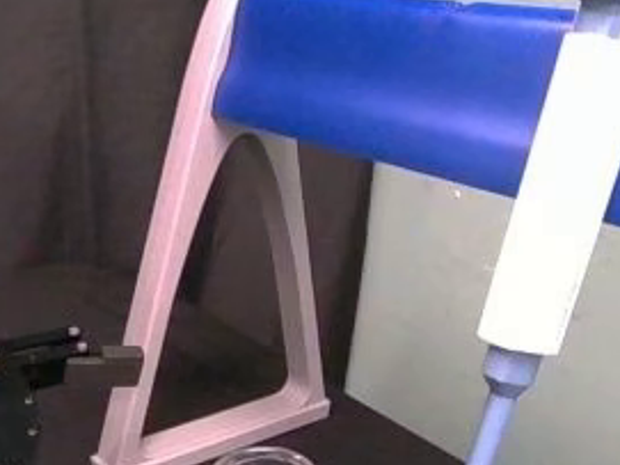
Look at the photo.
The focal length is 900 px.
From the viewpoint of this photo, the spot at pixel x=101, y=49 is 79.8 cm away.
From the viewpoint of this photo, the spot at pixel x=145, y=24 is 81.1 cm away.
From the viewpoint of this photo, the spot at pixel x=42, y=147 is 79.9 cm away.
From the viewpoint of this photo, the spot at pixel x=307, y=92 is 42.5 cm away.
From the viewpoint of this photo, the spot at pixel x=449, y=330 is 100.0 cm away.
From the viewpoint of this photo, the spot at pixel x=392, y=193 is 101.8 cm away.
